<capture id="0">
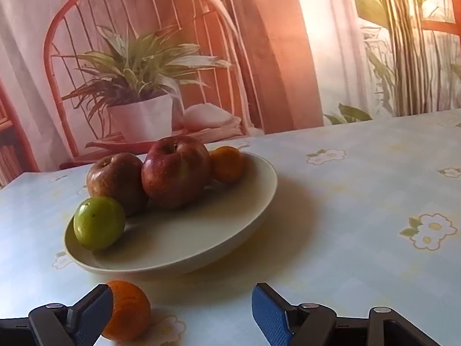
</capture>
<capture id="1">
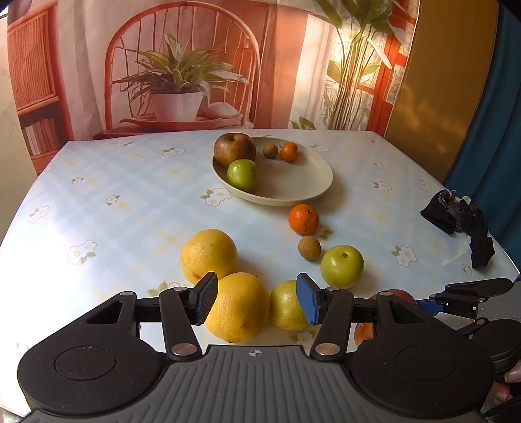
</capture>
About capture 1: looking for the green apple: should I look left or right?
right
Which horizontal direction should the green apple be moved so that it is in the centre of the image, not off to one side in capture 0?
right
